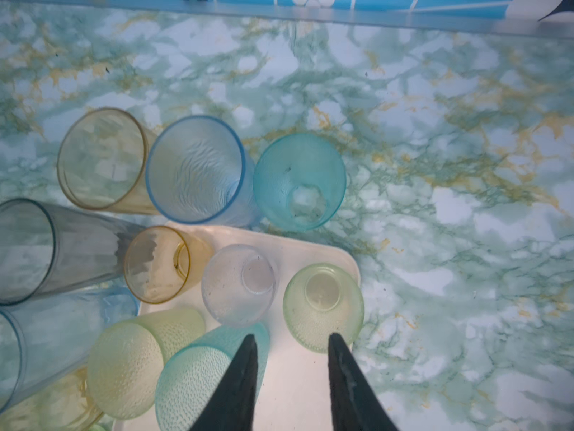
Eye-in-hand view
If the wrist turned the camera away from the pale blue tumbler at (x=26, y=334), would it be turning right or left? right
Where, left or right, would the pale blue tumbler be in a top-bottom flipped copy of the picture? left
